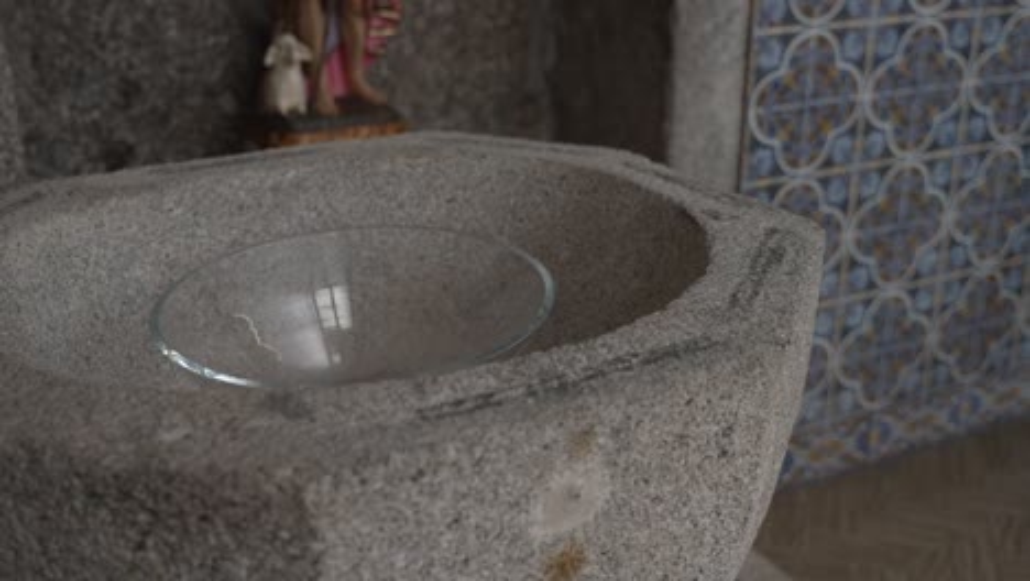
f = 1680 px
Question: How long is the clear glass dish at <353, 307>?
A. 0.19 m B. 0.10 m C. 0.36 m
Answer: C

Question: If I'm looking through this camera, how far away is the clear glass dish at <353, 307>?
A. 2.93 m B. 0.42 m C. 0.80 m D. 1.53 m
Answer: D

